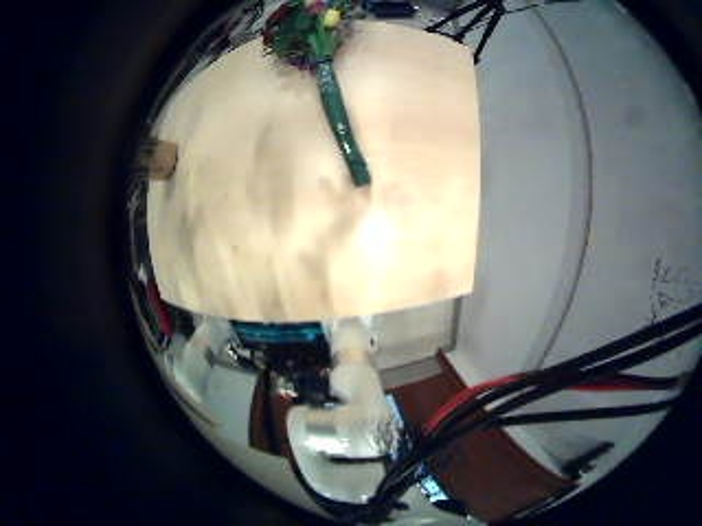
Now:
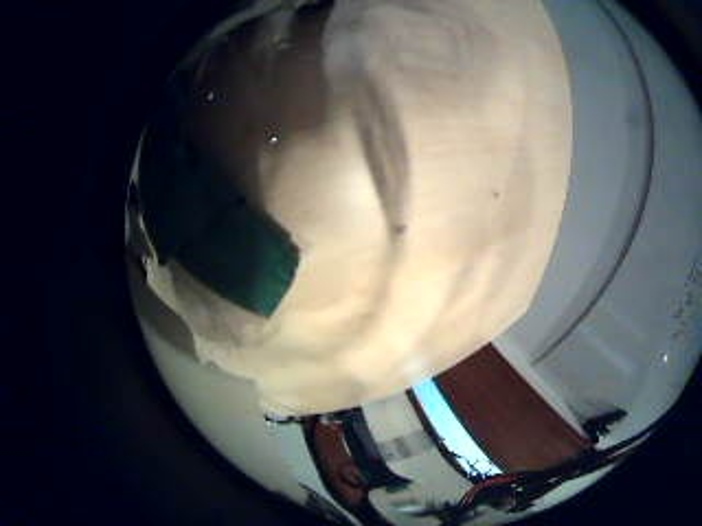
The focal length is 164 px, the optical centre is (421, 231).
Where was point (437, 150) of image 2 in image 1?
[408, 172]
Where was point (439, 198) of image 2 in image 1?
[407, 183]
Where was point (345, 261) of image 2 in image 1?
[380, 191]
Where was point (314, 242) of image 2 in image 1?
[375, 183]
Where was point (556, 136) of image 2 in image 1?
[463, 175]
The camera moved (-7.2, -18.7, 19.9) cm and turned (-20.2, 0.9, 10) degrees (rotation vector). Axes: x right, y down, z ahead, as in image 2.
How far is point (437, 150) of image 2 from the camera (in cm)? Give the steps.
Same point in image 1: (408, 172)
Lens distortion: small
With the camera's turn undone = (408, 172) rotated by (20.2, -0.9, -10) degrees = (384, 98)
Disparity in x = 384 − 437 = -53 px
Pixels from centre = 384 − 421 = -37 px
Depth = (focal length × move right − pixels from centre × move ahead) / disparity = (164 × (-7.2) − (-37) × 19.9) / (-53) = (-1180.8 − (-736.3)) / (-53) = -444.5 / (-53) = 8.4 cm
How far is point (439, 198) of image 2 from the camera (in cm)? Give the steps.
Same point in image 1: (407, 183)
Lens distortion: small
With the camera's turn undone = (407, 183) rotated by (20.2, -0.9, -10) degrees = (386, 114)
Disparity in y = 114 − 198 = -84 px
Pixels from centre = 114 − 231 = -117 px
Depth = (focal length × move down − pixels from centre × move ahead) / disparity = (164 × (-18.7) − (-117) × 19.9) / (-84) = (-3066.8 − (-2328.3)) / (-84) = -738.5 / (-84) = 8.8 cm
